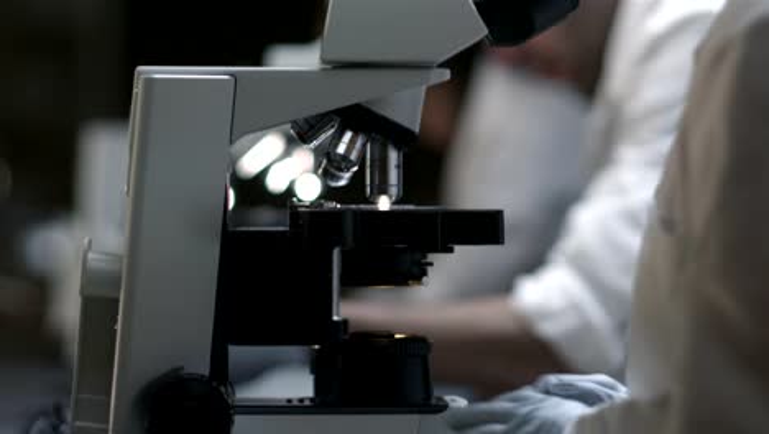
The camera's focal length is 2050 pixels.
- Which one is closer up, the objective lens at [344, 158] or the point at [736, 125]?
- The point at [736, 125].
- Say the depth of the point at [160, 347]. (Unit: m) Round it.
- 1.3 m.
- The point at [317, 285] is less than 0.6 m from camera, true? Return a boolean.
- False
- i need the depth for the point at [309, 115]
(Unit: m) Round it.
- 1.3 m.
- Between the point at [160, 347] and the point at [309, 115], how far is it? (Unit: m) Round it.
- 0.2 m.
